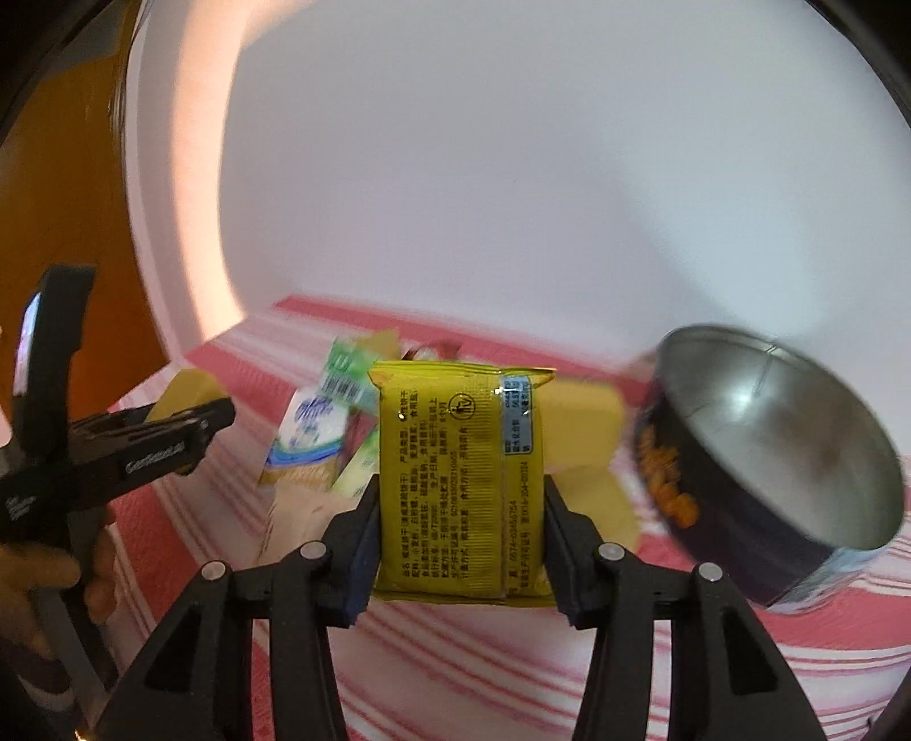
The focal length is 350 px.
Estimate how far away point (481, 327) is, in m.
0.407
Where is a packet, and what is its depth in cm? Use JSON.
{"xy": [460, 428], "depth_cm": 9.9}
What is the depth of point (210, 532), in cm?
19.4
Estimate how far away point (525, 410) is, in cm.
10.1
